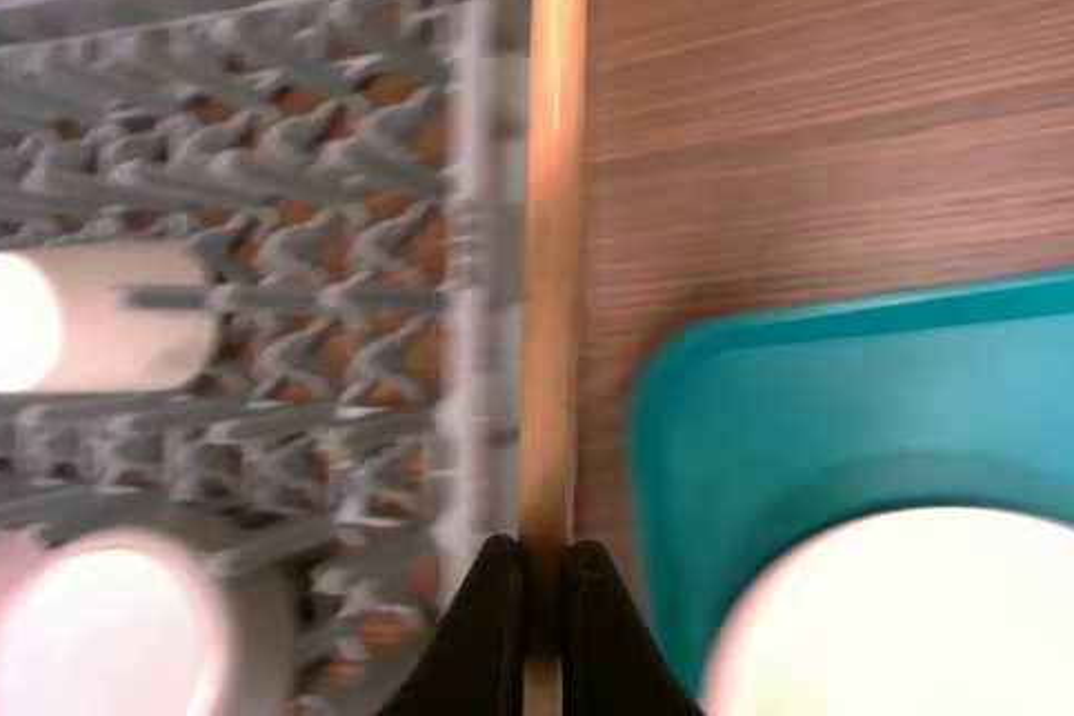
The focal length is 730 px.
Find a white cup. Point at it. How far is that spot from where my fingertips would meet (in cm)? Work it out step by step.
Where the fingertips would meet: pixel (537, 573), depth ~ 9.5 cm
White cup: pixel (45, 336), depth ~ 28.4 cm
Forward = object depth - fingertip depth = 28.4 - 9.5 = 18.9 cm
Right of the fingertips ~ -19.8 cm
Down from the fingertips ~ -2.6 cm
Total distance = sqrt(forward**2 + right**2 + down**2) = sqrt(18.9**2 + (-19.8)**2 + (-2.6)**2) = 27.5 cm
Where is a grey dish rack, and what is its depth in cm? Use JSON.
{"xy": [239, 92], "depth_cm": 36.4}
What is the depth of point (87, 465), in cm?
40.6
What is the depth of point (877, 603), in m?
0.278
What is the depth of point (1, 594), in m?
0.344
